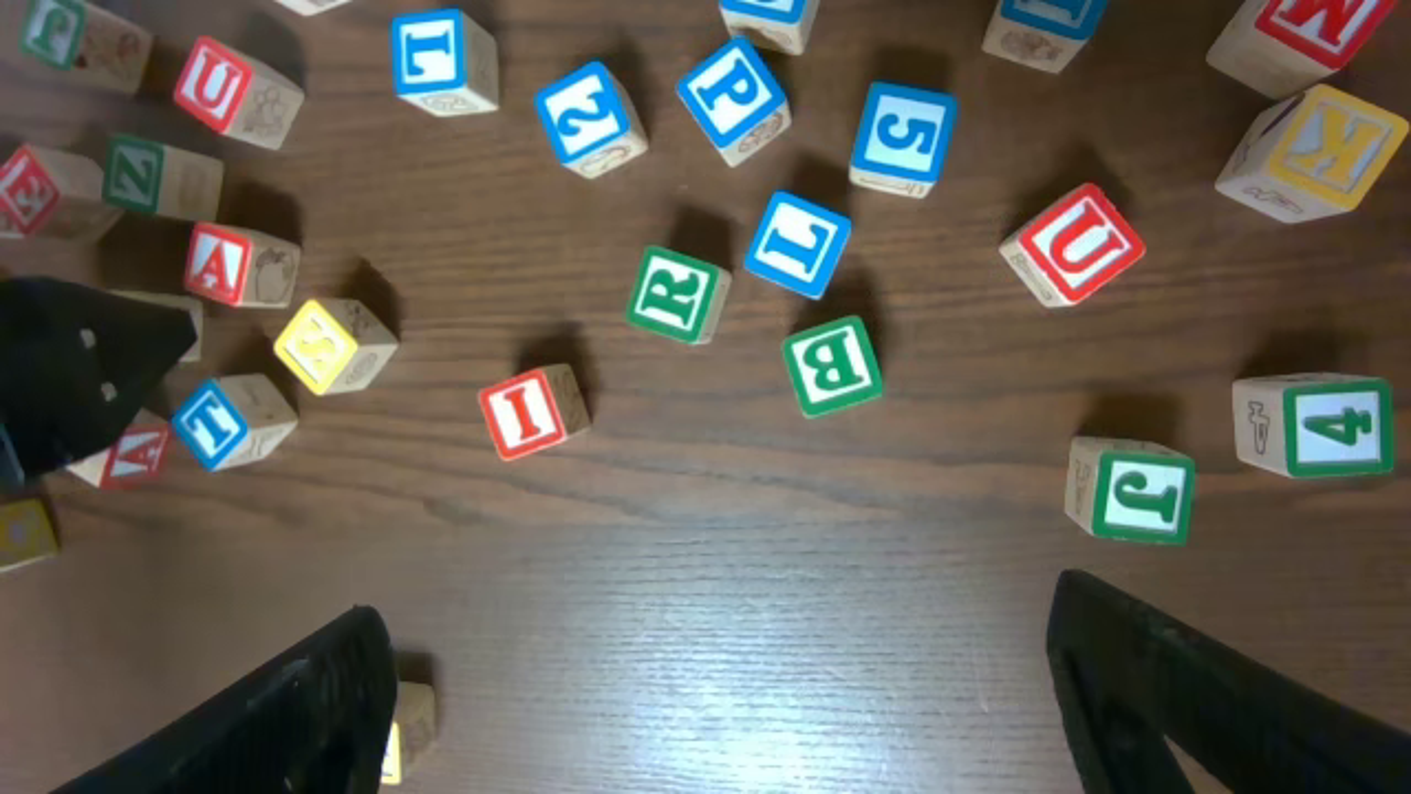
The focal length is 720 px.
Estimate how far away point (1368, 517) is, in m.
0.254
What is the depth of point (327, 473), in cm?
33.4
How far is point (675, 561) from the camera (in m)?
0.305
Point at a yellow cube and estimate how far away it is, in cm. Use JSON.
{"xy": [31, 543], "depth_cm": 35.9}
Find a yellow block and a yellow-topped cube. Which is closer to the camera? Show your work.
Yellow block: pixel (1345, 135), depth ≈ 21.9 cm
Yellow-topped cube: pixel (336, 345), depth ≈ 29.3 cm
Compare the depths: 21.9 < 29.3
Closer: yellow block
